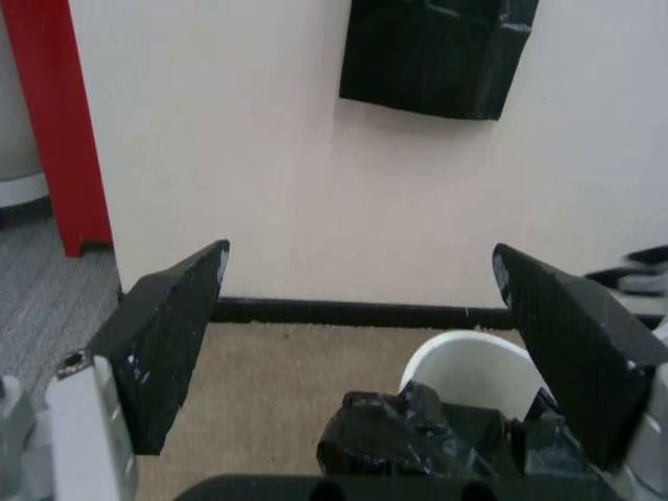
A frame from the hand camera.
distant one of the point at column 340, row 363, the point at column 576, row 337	the point at column 340, row 363
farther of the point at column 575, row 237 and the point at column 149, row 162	the point at column 575, row 237
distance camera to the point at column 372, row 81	52.6cm
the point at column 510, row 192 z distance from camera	70.6cm
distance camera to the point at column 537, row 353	10.4cm
